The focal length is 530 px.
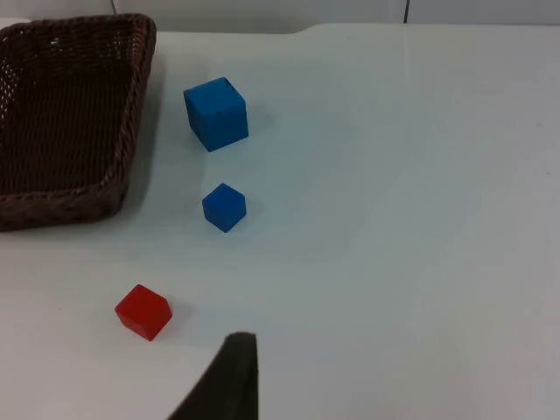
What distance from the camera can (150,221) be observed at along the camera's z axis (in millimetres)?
509

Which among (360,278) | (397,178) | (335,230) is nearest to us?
(360,278)

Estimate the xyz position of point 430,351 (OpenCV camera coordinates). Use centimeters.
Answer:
(11.7, 9.7, 41.4)

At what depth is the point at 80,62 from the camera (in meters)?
0.643

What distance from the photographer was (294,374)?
40.6 centimetres

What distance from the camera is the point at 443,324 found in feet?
1.406

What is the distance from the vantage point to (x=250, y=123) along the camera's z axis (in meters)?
0.599

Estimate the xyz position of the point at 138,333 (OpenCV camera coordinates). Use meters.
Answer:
(-0.113, 0.087, 0.430)

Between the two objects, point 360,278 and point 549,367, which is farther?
point 360,278

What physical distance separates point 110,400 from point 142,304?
0.238 ft

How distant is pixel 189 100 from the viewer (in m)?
0.547

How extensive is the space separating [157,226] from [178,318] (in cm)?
10.5

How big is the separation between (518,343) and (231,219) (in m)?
0.259

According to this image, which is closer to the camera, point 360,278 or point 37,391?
point 37,391

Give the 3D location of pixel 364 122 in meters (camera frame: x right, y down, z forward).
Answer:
(0.095, -0.114, 0.593)

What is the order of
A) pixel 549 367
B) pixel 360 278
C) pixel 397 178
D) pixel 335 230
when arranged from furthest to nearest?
pixel 397 178 > pixel 335 230 > pixel 360 278 > pixel 549 367

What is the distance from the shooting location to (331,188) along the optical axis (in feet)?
1.739

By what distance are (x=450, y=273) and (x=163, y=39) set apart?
0.489m

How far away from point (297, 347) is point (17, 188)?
0.324m

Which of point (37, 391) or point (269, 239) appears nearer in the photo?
point (37, 391)

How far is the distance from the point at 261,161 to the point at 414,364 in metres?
0.260

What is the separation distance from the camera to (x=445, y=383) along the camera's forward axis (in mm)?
397

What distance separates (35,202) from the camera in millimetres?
461
